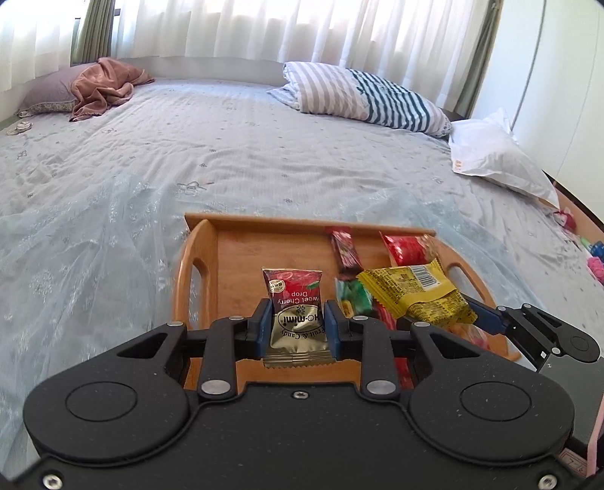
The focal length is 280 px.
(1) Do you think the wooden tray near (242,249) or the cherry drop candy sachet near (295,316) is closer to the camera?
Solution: cherry drop candy sachet
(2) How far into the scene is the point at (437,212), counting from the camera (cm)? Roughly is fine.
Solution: 50
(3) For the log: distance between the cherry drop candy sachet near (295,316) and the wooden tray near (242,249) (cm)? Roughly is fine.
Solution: 19
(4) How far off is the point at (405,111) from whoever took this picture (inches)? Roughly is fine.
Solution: 48
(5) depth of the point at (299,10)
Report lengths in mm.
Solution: 1146
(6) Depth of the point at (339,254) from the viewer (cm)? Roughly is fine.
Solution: 33
